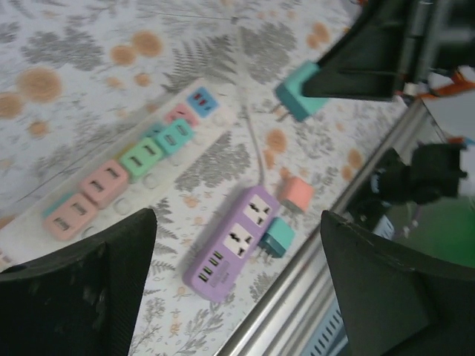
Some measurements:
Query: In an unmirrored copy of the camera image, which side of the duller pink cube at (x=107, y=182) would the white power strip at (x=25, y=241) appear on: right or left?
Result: left
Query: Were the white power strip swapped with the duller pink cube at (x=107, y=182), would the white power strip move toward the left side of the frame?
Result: no
